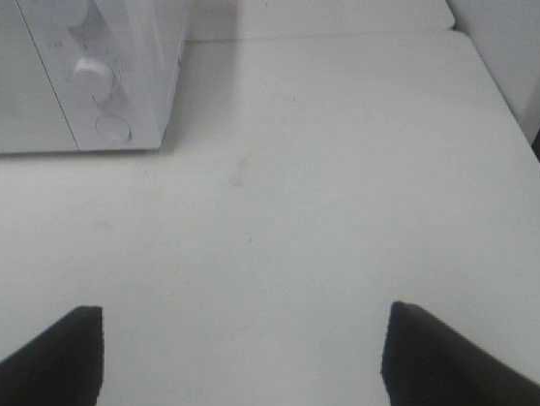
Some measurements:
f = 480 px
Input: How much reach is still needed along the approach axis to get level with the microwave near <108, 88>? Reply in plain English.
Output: The fingertips would draw level with the microwave near <108, 88> after a forward move of 0.367 m.
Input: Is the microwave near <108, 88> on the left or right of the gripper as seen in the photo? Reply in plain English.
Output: Relative to the end effector, the microwave near <108, 88> falls on the left.
